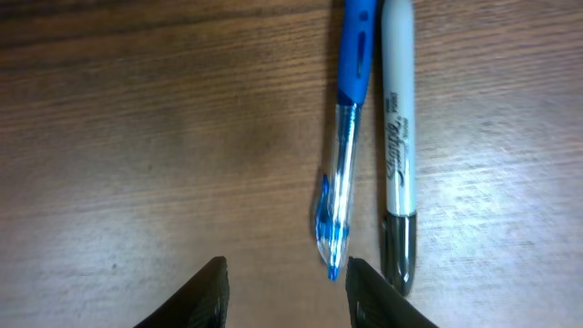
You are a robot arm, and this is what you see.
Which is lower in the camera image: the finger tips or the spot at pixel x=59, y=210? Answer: The finger tips are lower in the camera image.
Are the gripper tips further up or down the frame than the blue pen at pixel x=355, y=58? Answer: In the frame, the gripper tips appear further down.
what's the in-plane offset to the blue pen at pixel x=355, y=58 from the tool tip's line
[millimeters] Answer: 24 mm right and 61 mm up, roughly.
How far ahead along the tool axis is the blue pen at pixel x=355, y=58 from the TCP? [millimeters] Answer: Estimated 42 mm.
